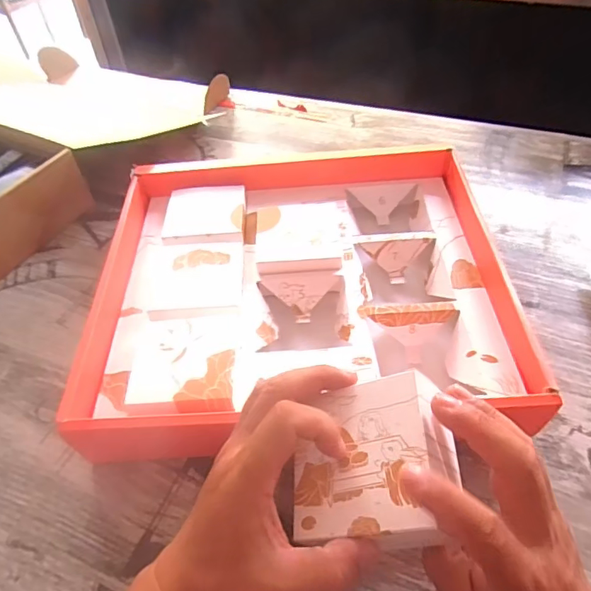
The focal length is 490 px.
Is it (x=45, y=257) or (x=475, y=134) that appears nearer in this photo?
(x=45, y=257)

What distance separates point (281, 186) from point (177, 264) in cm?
19.2

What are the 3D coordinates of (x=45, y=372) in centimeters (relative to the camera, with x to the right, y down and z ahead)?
(-24.4, 7.6, 48.2)

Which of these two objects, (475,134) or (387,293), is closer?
(387,293)

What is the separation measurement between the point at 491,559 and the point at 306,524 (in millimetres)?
98

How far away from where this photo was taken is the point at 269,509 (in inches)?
10.52

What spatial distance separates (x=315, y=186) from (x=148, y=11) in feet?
6.546

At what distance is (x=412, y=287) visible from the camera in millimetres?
512

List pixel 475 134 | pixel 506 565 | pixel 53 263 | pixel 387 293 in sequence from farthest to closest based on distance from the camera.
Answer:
pixel 475 134
pixel 53 263
pixel 387 293
pixel 506 565

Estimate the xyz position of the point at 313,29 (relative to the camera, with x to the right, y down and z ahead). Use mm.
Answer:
(73, -1074, 1991)

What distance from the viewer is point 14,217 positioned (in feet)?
1.871

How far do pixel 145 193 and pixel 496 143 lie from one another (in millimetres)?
484

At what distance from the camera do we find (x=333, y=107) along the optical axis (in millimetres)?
788

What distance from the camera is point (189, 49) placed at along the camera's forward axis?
2.227m

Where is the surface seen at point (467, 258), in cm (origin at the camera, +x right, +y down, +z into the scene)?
(17.3, -3.7, 49.6)

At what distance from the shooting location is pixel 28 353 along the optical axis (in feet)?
1.642

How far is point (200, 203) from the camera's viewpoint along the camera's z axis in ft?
1.823

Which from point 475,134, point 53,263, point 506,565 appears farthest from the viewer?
point 475,134

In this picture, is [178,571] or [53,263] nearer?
[178,571]

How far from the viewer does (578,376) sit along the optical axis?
17.41 inches

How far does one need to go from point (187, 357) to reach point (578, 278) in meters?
0.405

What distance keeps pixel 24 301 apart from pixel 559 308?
0.573 meters

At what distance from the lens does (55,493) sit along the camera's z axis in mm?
402
